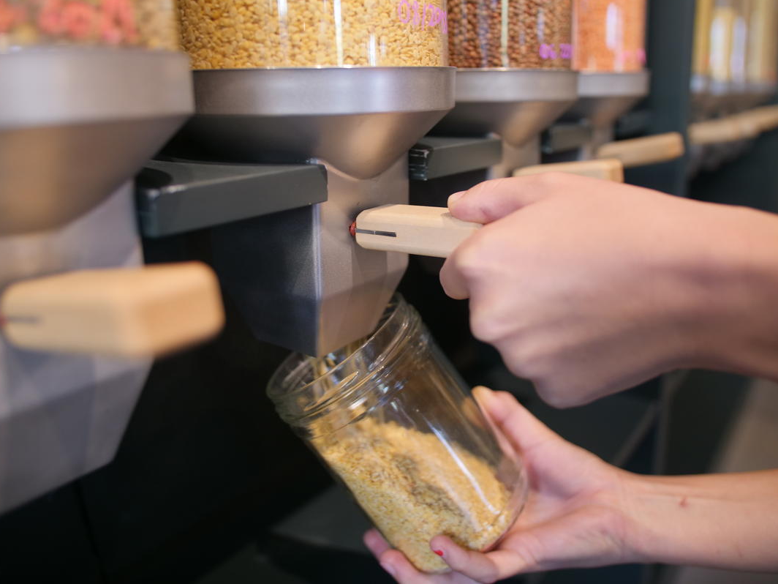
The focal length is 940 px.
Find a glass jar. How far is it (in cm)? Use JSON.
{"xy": [403, 438], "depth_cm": 53.2}
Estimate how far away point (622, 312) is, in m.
0.426
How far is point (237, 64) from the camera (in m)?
0.425
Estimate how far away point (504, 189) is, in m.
0.448
